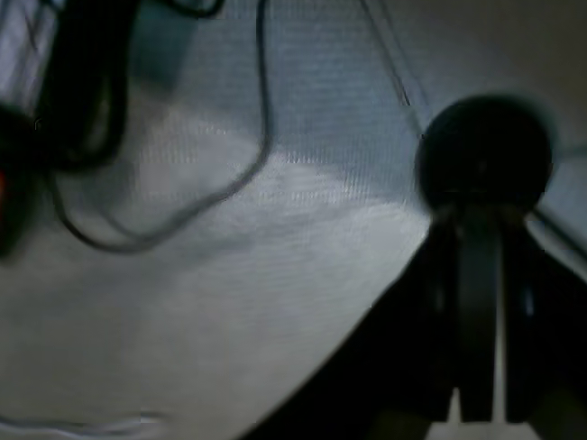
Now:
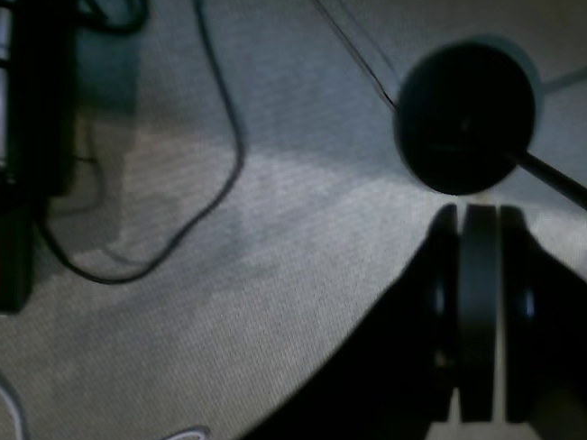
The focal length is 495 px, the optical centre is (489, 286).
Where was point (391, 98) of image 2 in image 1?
[421, 131]
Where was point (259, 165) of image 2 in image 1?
[280, 165]
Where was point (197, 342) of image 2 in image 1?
[173, 325]
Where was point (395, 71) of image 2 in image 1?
[429, 107]
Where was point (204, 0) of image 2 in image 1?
[269, 2]
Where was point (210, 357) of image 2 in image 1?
[182, 343]
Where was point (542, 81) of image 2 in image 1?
[561, 146]
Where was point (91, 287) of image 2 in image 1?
[83, 250]
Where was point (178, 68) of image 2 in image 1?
[228, 62]
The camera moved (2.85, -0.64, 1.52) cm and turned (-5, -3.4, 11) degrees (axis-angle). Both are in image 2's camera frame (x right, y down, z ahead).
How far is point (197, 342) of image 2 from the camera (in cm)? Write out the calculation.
Match in image 1: (173, 325)
Lens distortion: small
Without the rotation = (173, 325) rotated by (5, 3.4, -11) degrees = (224, 336)
Parallax in x = 224 - 197 = 27 px
Pixels from centre = 224 - 489 = -265 px
Depth = (focal length * move right - pixels from centre * move ahead) / parallax = (495 * 2.85 - (-265) * 1.52) / 27 = (1410.75 - (-402.8)) / 27 = 1813.55 / 27 = 67.2 cm
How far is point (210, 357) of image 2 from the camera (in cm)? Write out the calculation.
Match in image 1: (182, 343)
Lens distortion: small
Without the rotation = (182, 343) rotated by (5, 3.4, -11) degrees = (236, 351)
Parallax in x = 236 - 210 = 26 px
Pixels from centre = 236 - 489 = -253 px
Depth = (focal length * move right - pixels from centre * move ahead) / parallax = (495 * 2.85 - (-253) * 1.52) / 26 = (1410.75 - (-384.56)) / 26 = 1795.31 / 26 = 69.1 cm
